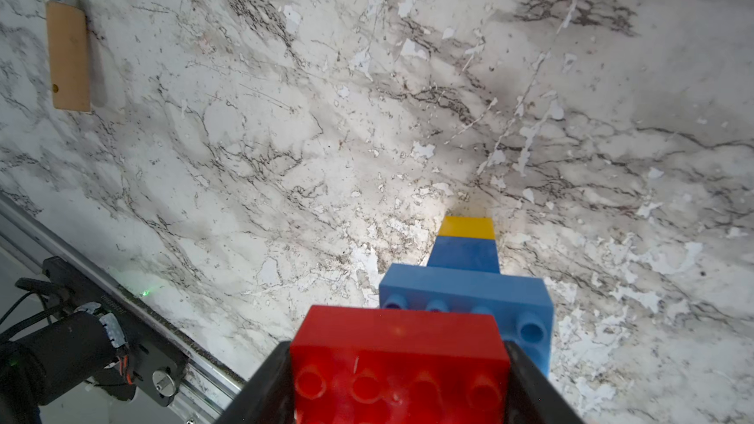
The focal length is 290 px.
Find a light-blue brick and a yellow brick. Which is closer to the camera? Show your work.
Light-blue brick: at (526, 297), depth: about 11.1 cm
Yellow brick: at (467, 226), depth: about 18.4 cm
Comparison: 11.1 < 18.4
Answer: light-blue brick
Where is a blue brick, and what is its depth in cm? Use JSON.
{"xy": [464, 254], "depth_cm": 15.3}
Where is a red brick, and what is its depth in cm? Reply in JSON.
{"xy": [399, 351], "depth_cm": 7.4}
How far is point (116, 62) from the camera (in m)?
0.255
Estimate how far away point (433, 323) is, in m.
0.084
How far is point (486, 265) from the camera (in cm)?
14.1
